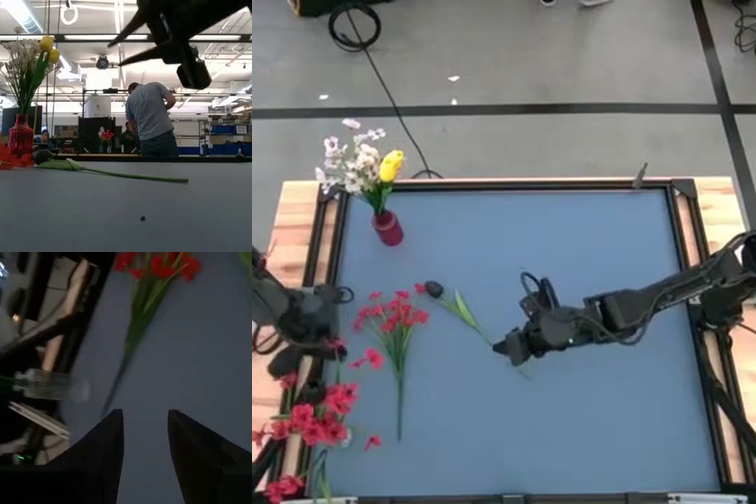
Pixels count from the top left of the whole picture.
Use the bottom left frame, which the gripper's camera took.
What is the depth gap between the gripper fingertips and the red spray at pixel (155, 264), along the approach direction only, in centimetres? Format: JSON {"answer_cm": 25.2}
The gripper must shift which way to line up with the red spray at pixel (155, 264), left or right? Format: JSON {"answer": "right"}
